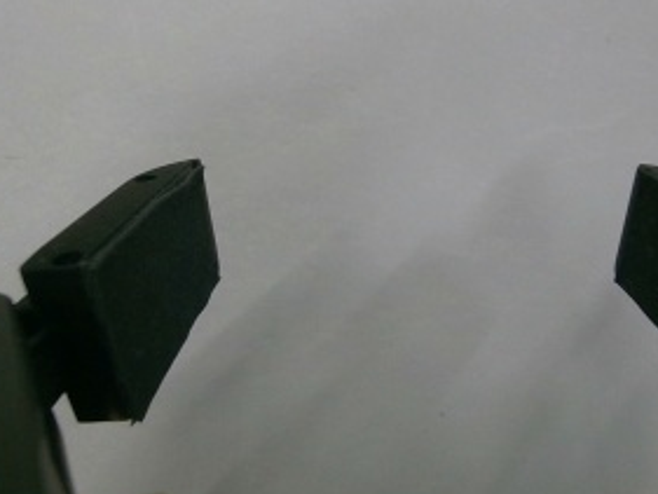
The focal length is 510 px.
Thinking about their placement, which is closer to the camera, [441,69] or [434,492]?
[434,492]

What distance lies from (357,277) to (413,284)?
0.014 meters

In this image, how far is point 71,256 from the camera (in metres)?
0.068

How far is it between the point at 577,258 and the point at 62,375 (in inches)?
4.42

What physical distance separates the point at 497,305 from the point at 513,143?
0.153ft

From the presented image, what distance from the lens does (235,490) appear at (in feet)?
0.370

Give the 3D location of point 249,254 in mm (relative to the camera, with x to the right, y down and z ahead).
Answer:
(-20, 2, 132)

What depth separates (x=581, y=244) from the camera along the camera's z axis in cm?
12.5

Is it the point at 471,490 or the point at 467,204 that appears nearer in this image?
the point at 471,490

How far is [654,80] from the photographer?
139mm

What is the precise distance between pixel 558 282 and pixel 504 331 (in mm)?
19

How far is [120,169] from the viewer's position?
0.144 meters

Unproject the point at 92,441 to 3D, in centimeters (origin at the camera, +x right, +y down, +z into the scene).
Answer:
(-5.2, 4.3, 11.9)

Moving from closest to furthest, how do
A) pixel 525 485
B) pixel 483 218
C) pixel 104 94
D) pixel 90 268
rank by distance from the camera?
pixel 90 268 → pixel 525 485 → pixel 483 218 → pixel 104 94

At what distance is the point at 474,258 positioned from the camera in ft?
0.414

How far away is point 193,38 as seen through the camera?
0.517 feet

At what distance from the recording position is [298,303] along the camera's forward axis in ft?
0.414
